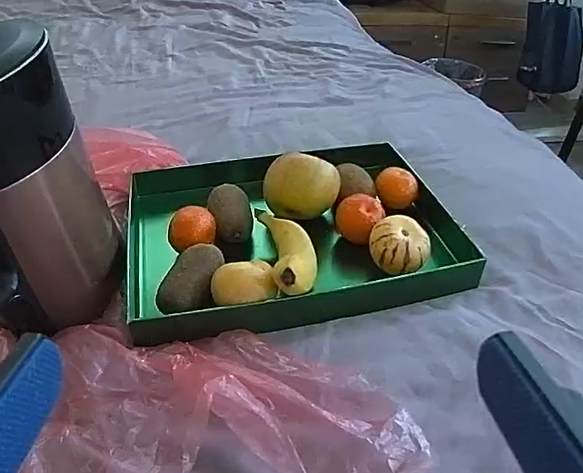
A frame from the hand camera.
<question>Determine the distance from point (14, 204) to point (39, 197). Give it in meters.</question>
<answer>0.019 m.</answer>
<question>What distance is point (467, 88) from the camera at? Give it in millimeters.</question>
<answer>1552 mm.</answer>
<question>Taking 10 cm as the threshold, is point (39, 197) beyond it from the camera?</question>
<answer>Yes.</answer>
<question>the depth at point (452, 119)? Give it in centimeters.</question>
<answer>68.1 cm.</answer>
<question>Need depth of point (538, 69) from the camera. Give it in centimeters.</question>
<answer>155.1 cm.</answer>
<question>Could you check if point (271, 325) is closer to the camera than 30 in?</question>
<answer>Yes.</answer>
